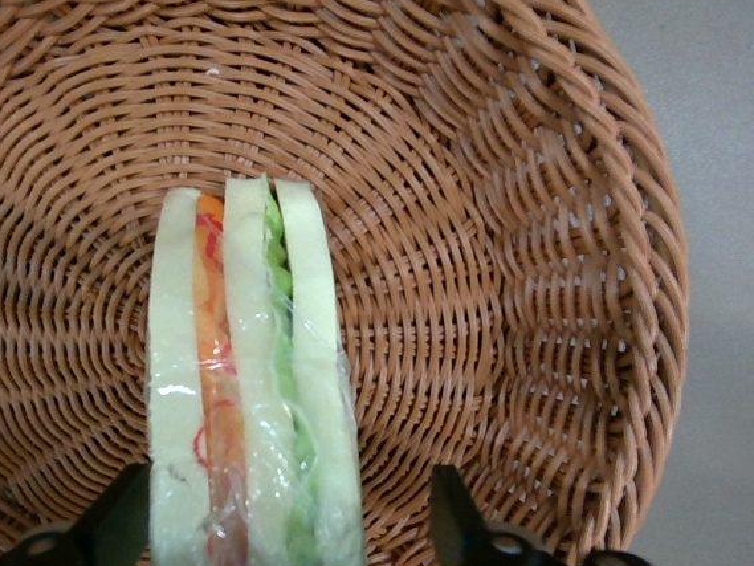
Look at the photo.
How far would the fingers have to move in a straight line to touch the basket at (529, 253)? Roughly is fine.
=> 4 inches
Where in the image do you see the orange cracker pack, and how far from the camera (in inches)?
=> There isn't an orange cracker pack in this view.
